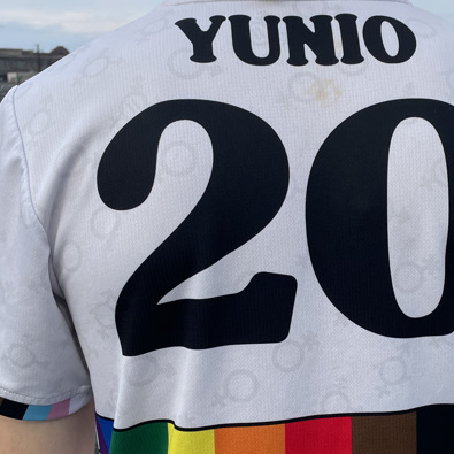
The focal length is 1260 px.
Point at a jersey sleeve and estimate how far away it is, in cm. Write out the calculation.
Position in the image: (5, 295)
Edge pixels: (7, 95), (14, 416)
Span in pixels = √((14 - 7)² + (416 - 95)²) = 321 px
Physical span ≈ 26.3 cm
Distance from the camera = focal length × physical span / span in pixels = 1260 × 26.3 / 321 = 103.2 cm
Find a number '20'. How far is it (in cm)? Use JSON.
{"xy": [325, 222], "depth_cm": 100.4}
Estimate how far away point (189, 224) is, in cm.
97.7
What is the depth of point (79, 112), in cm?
98.7
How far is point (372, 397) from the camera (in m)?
1.021
